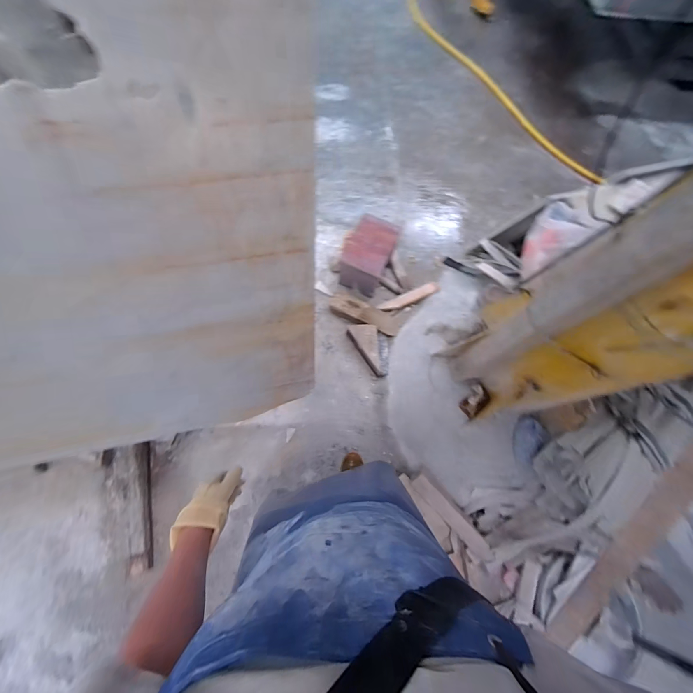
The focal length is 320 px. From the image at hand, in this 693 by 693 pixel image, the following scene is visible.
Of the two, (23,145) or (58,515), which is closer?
(23,145)

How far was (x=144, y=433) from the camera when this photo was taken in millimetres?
1240

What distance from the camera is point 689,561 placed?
1098mm

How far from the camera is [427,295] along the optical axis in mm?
1686

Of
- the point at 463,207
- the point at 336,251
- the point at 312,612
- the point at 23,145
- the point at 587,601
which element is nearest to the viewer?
the point at 312,612

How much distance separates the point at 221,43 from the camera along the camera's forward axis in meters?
0.29

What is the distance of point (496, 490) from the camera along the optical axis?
121.7 centimetres

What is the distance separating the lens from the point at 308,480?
126.0 cm

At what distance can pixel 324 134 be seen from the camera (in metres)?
1.98

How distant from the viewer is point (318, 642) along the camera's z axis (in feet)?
0.68

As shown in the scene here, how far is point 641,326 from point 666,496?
0.81m

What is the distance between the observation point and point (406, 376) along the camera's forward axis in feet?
4.63

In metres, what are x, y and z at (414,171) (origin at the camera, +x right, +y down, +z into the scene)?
(0.412, -1.059, 1.960)

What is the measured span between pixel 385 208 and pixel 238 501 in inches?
64.65

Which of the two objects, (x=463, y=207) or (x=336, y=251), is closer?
(x=336, y=251)

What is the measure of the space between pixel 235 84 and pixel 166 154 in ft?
0.37

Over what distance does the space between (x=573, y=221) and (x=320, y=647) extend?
1269 mm

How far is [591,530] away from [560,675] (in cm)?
105.8

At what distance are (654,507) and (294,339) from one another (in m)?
1.32

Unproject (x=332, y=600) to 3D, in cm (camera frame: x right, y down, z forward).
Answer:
(-1.0, 19.3, 24.6)

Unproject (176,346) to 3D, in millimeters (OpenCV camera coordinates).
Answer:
(-377, 0, 718)

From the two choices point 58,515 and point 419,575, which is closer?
point 419,575

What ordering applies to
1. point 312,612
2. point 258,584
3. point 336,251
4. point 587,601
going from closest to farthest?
point 312,612
point 258,584
point 587,601
point 336,251
